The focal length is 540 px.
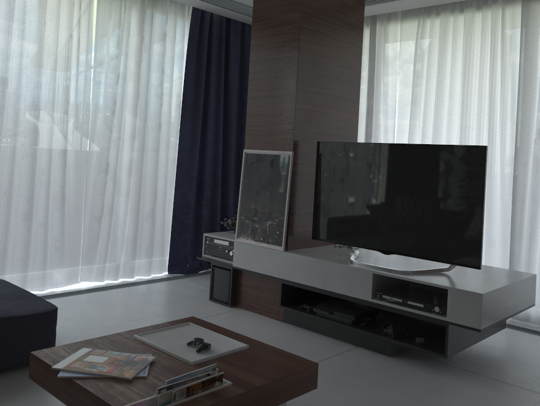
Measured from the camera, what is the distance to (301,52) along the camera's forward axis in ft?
12.5

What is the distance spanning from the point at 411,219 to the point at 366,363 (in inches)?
35.3

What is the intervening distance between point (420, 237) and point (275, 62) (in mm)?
1639

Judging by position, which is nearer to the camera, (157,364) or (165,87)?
(157,364)

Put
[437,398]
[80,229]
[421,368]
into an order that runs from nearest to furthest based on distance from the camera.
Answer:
[437,398] → [421,368] → [80,229]

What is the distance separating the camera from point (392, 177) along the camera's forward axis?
3.46 meters

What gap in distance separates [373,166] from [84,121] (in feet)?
7.97

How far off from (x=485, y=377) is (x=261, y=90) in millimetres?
2401

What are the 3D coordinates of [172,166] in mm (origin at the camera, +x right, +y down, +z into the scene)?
(-926, -347, 5179)

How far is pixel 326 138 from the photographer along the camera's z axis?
13.5ft

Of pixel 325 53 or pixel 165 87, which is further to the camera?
pixel 165 87

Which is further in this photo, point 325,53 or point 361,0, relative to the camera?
point 361,0

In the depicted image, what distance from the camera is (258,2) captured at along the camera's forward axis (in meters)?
4.05

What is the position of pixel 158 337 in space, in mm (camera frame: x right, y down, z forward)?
(-481, 577, 2442)

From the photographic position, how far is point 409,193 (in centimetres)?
338

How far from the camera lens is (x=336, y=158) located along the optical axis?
3766mm

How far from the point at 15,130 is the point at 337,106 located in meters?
2.43

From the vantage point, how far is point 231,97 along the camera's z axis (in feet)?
18.1

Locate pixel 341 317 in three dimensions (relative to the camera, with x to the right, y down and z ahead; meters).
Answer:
(0.46, 0.72, 3.53)

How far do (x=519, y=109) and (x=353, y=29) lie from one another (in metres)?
1.45

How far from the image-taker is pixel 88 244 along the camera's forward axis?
4.64 meters

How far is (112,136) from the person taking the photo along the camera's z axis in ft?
15.5

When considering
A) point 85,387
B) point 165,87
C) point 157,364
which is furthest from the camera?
point 165,87
